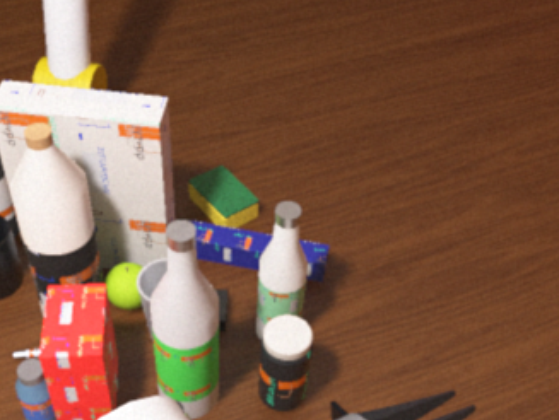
Tell me the distance from the viewpoint to point (2, 234). I need it in inches.
Answer:
43.3
Estimate the distance from the camera to point (110, 166). I need it in inches.
Answer:
39.6
Between point (329, 11) and point (417, 50), what's the distance? I need it in inches.
Answer:
8.6
Which of these two is further from the camera: point (417, 50), point (491, 154)?
Answer:
point (417, 50)
How far is point (479, 308) from where the picture was taken? I need it in inches.
Answer:
44.6
